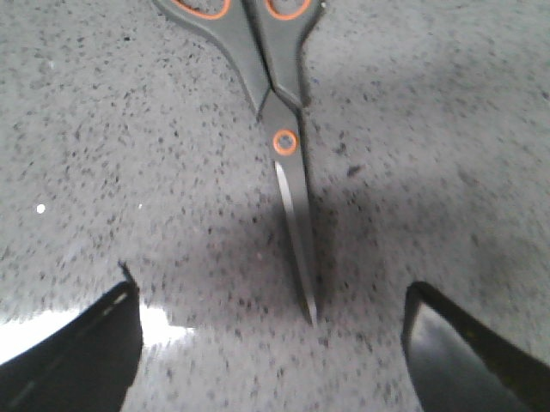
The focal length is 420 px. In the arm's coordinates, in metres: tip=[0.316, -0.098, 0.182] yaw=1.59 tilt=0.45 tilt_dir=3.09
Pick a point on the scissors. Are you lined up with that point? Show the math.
Scissors: pixel (260, 39)
Spot straight below the gripper: (274, 281)
Gap right in the image ≈ -0.003 m
Gap up in the image ≈ 0.111 m
Image right, in the arm's axes = (cos(yaw), sin(yaw)) = (cos(1.59), sin(1.59)) = (-0.019, 1.000)
Image up, in the arm's axes = (-sin(yaw), cos(yaw)) = (-1.000, -0.019)
Move = gap right × image right + gap up × image up = -0.003 × (-0.019, 1.000) + 0.111 × (-1.000, -0.019) = (-0.111, -0.005) m
New position = tip + move = (0.316, -0.098) + (-0.111, -0.005) = (0.205, -0.103) m
Distance to move = √((-0.111)² + (-0.005)²) = 0.111 m
Lined up (within 0.02 m)? 0.111 ≥ 0.02, so no
